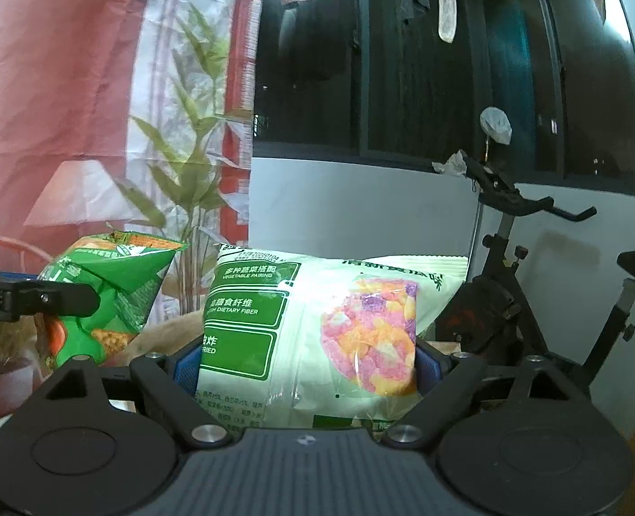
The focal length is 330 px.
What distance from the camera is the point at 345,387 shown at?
10.4cm

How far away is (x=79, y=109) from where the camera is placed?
0.46 meters

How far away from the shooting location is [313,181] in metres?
1.25

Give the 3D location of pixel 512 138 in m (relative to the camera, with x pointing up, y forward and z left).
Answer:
(0.616, 1.448, -1.020)

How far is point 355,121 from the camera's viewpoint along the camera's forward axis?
4.641 ft

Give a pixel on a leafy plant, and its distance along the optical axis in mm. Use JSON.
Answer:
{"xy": [188, 161], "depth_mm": 711}

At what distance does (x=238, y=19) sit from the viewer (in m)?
0.73

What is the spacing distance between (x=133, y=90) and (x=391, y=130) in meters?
1.20

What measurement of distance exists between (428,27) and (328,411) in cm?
199.3

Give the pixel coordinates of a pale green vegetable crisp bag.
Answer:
[318, 317]

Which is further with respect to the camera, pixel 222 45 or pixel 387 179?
pixel 387 179

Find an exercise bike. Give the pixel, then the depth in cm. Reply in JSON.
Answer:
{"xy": [501, 280], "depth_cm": 113.3}

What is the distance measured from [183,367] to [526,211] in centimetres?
101.4

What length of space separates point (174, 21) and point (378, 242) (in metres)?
1.11

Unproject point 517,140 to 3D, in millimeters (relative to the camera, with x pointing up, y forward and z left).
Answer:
(607, 1434, -1043)

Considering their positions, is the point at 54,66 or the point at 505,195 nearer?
the point at 54,66

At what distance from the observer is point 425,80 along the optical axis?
1.50 meters

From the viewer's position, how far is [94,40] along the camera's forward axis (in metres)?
0.43

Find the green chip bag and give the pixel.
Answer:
[107,299]

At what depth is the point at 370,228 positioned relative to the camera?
1.37m

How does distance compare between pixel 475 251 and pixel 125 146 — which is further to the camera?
pixel 475 251
